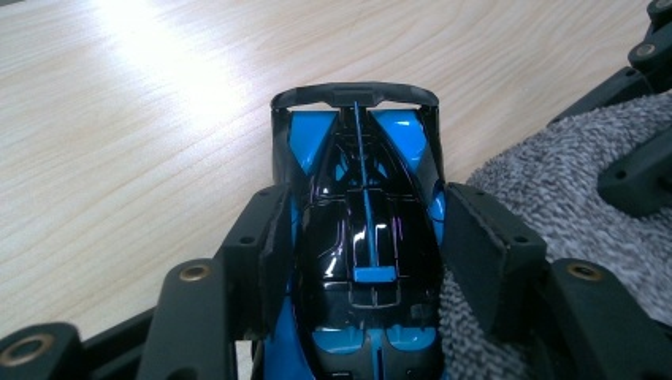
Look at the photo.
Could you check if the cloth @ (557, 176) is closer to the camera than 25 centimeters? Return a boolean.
true

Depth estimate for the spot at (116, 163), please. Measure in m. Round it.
around 0.16 meters

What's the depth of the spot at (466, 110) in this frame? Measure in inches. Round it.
around 7 inches

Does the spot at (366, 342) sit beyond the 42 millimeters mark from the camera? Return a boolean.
true

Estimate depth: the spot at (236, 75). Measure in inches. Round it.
around 8 inches

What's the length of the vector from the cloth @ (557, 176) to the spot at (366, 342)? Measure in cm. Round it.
around 7 centimeters

